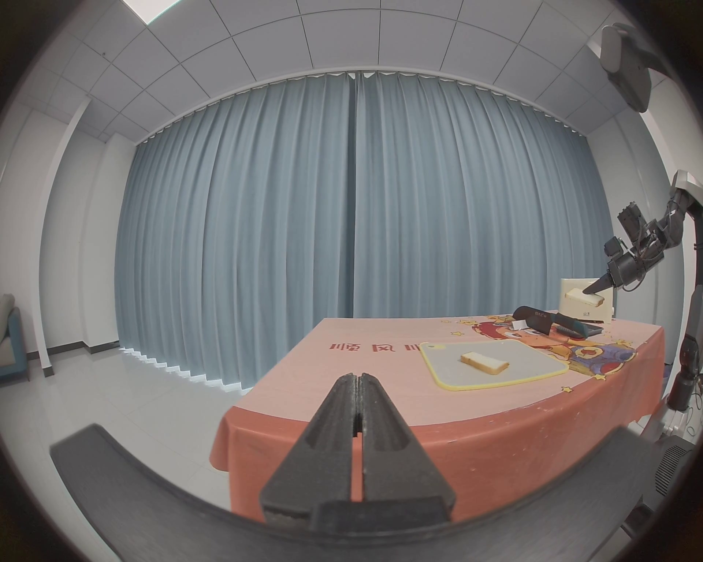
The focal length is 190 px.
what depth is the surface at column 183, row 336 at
1331mm, roughly.
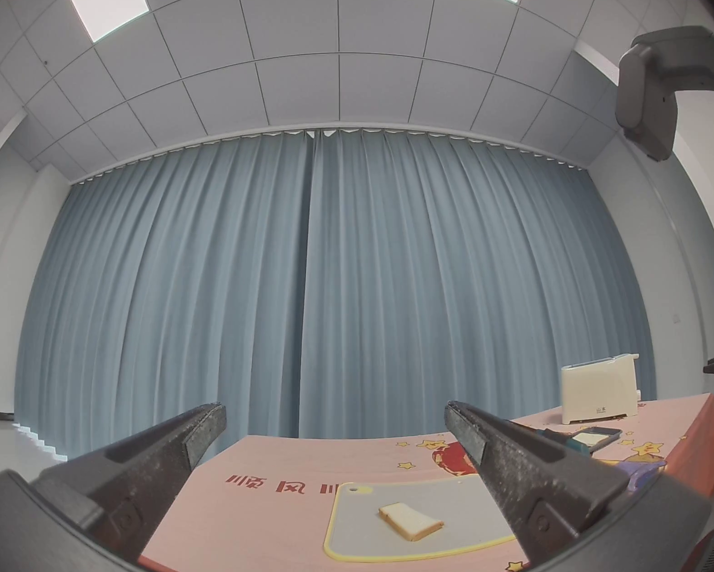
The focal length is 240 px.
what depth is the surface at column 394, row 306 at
1316mm, roughly.
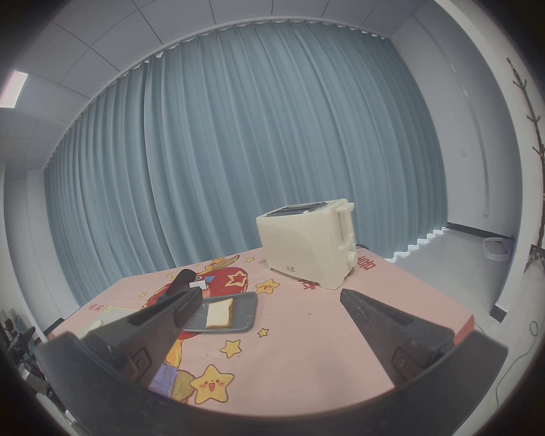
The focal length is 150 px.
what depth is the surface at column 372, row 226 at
1193mm, roughly.
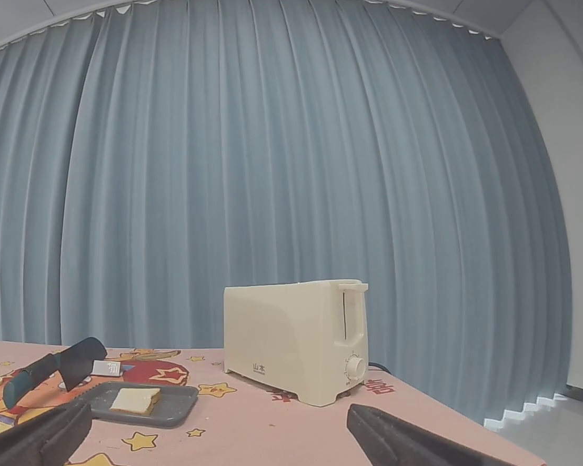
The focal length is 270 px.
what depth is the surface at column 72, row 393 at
272mm, roughly.
